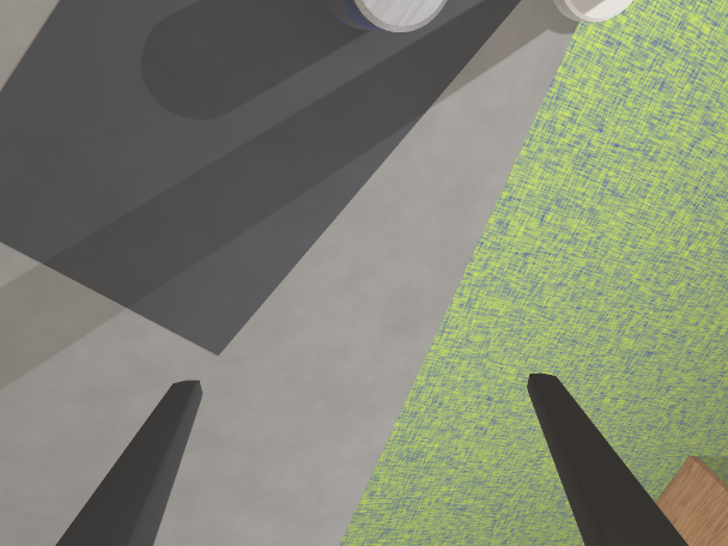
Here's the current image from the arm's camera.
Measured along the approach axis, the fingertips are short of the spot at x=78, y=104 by 33.3cm.
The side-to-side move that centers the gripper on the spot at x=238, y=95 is 10.4cm to the left.
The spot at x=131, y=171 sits 39.5cm from the gripper's fingertips.
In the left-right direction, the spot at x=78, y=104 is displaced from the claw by 22.9cm to the left.
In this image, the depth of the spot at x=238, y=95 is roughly 44.3cm.
